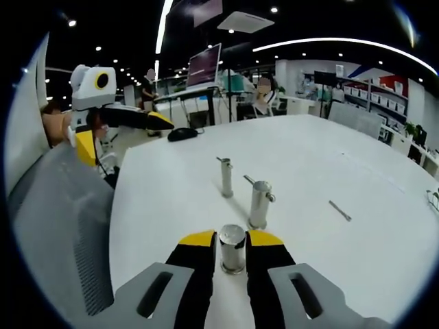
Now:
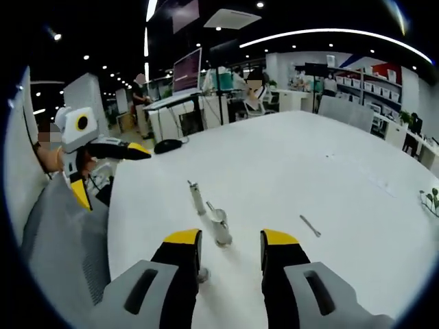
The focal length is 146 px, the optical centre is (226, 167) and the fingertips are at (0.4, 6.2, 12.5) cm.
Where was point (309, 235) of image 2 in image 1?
[338, 220]
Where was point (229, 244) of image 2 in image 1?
[263, 228]
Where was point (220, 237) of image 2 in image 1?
[254, 220]
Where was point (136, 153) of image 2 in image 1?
[158, 122]
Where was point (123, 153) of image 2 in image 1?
[141, 122]
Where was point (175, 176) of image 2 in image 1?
[190, 163]
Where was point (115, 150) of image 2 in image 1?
[132, 117]
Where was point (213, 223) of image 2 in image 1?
[254, 197]
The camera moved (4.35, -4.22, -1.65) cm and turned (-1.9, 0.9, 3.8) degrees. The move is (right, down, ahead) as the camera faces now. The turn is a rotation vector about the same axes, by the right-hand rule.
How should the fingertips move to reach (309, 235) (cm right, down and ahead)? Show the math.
Match in image 1: (338, 220)
Lens distortion: too large to triangulate
Depth by eye: about 18.1 cm
Right of the camera: about 12.7 cm
Down from the camera: about 10.4 cm
From the fingertips = (right, down, depth) - fingertips = (12.7, 10.4, 18.1) - (0.4, 6.2, 12.5) = (12.3, 4.2, 5.6) cm
Would the fingertips close on that exact spot? no
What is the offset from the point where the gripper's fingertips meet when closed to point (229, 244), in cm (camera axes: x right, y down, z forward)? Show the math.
Match in image 1: (263, 228)
Lens distortion: too large to triangulate
Depth by eye: about 19.0 cm
Right of the camera: about 0.4 cm
Down from the camera: about 11.1 cm
From the fingertips = (right, down, depth) - fingertips = (0.4, 11.1, 19.0) - (0.4, 6.2, 12.5) = (0.0, 4.9, 6.5) cm
Would the fingertips close on that exact spot? no
